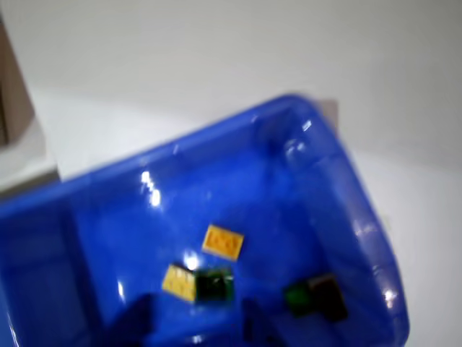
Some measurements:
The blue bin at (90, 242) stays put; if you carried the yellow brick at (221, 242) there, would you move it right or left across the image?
left

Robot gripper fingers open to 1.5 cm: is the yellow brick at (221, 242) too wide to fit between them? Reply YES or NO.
YES

